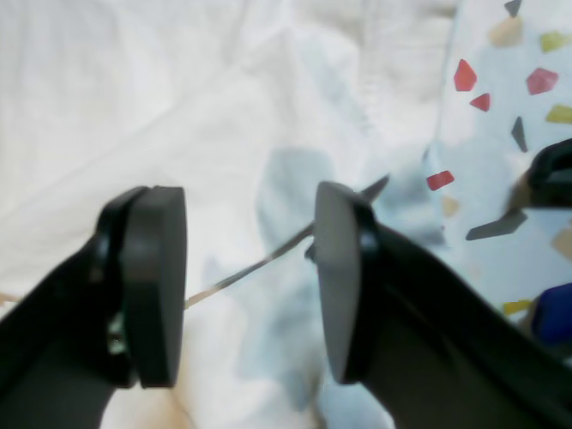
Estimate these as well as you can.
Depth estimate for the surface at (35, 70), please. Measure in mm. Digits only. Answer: 271
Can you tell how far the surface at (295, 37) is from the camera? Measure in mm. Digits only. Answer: 217
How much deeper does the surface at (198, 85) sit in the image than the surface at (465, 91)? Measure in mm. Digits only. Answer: 40
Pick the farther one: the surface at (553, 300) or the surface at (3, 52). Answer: surface at (3, 52)
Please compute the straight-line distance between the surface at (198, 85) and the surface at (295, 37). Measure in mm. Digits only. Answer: 52
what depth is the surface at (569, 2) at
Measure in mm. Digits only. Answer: 182
